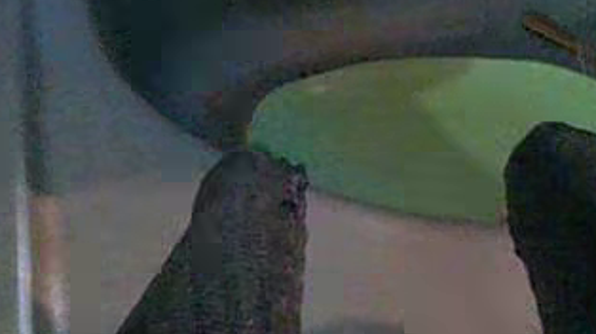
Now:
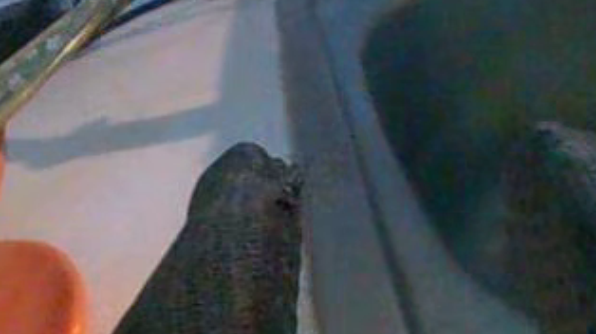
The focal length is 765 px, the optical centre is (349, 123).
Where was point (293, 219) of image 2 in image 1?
on the gripper
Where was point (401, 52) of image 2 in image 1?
out of view
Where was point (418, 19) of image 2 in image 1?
out of view
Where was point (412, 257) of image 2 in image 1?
[60, 69]
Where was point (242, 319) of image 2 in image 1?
on the gripper
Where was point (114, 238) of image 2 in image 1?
out of view
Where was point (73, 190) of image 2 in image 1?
out of view
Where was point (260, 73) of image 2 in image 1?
out of view
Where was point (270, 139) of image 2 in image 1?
out of view
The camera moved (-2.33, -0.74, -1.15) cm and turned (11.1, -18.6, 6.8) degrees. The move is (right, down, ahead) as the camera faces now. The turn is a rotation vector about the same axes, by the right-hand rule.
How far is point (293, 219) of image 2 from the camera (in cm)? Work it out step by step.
Same point in image 1: it moves with the camera, so can't triangulate
Depth ≈ 8.7 cm
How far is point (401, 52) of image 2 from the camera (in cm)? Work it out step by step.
Same point in image 1: out of view, so can't triangulate
Depth ≈ 38.7 cm
